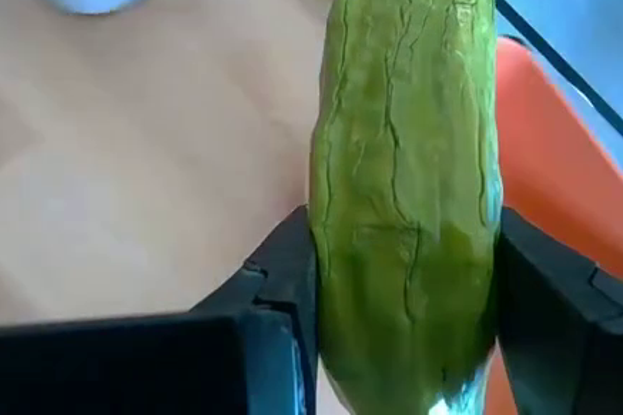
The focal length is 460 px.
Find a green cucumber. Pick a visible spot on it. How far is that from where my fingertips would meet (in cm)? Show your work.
Where the fingertips would meet: at (405, 238), depth ≈ 10.9 cm
Green cucumber: at (404, 144), depth ≈ 8.2 cm
Forward = object depth − fingertip depth = 8.2 − 10.9 = -2.7 cm
Right of the fingertips ≈ -0.3 cm
Down from the fingertips ≈ -2.1 cm
Total distance = √(forward² + right² + down²) = √((-2.7)² + (-0.3)² + (-2.1)²) = 3.4 cm
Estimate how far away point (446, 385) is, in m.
0.079
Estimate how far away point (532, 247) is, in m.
0.083
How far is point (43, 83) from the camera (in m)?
0.218
